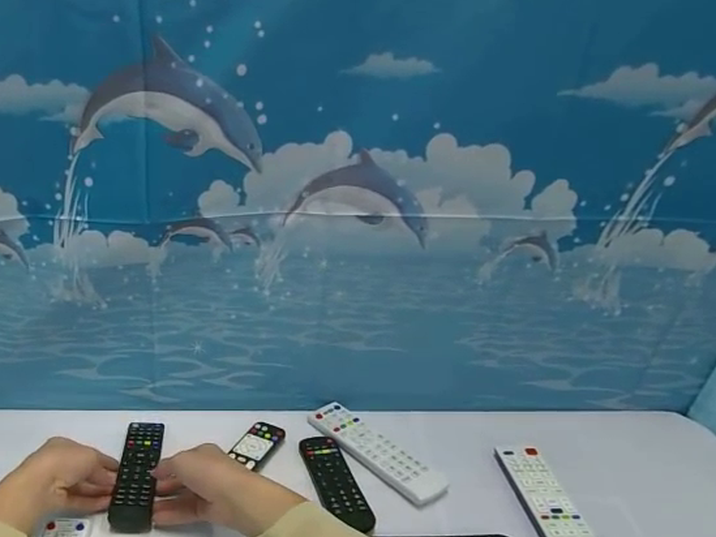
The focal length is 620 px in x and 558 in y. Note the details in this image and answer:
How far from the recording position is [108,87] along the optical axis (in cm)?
58.3

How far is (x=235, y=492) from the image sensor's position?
20.48 inches

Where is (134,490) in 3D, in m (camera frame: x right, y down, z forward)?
(-0.234, 0.265, 0.616)

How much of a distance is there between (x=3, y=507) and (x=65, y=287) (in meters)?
0.280

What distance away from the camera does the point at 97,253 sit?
645mm

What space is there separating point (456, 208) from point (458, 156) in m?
0.061

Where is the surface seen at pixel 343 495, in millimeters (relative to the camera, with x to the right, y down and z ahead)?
(-14, 271, 666)

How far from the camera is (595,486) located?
2.488 ft

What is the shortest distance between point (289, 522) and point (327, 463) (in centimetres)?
24.2

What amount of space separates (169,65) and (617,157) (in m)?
0.448

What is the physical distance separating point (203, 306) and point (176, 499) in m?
0.248

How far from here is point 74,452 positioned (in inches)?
21.62

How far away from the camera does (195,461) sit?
555 millimetres

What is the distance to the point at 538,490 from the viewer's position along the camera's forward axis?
0.706m

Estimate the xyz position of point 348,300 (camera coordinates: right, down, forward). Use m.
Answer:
(-0.012, 0.042, 0.747)

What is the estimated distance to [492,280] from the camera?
2.481ft

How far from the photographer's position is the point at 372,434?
29.80 inches
